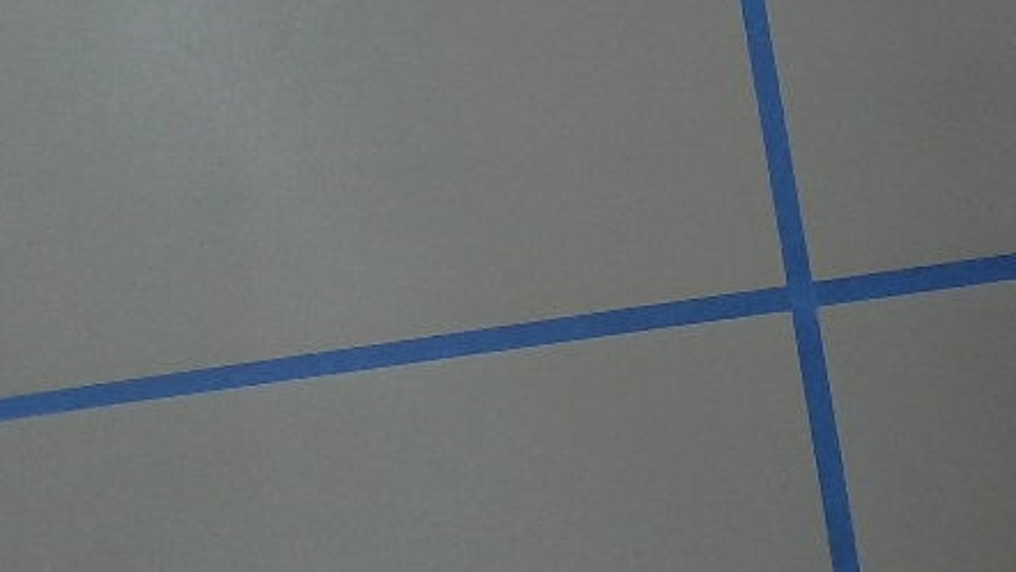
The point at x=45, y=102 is 0.0 centimeters above the table.
